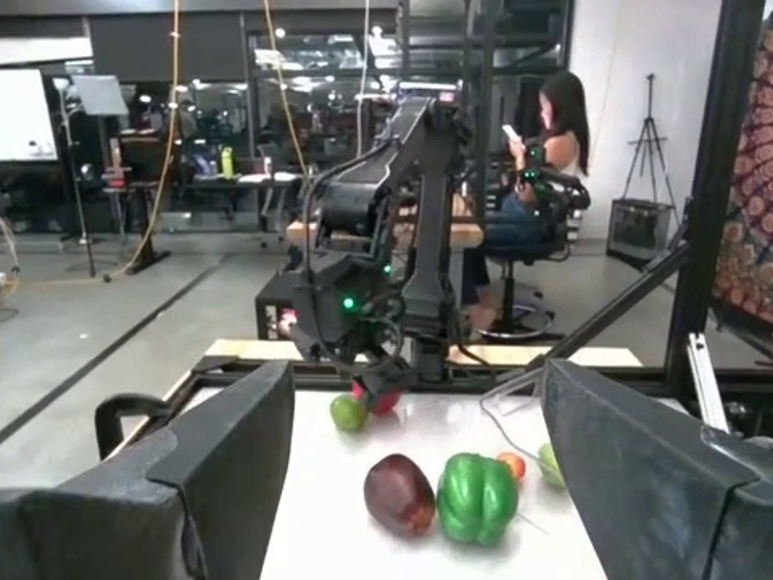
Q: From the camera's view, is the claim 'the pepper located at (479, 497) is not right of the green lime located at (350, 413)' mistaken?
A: yes
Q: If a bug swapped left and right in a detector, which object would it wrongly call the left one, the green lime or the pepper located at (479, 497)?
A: the pepper
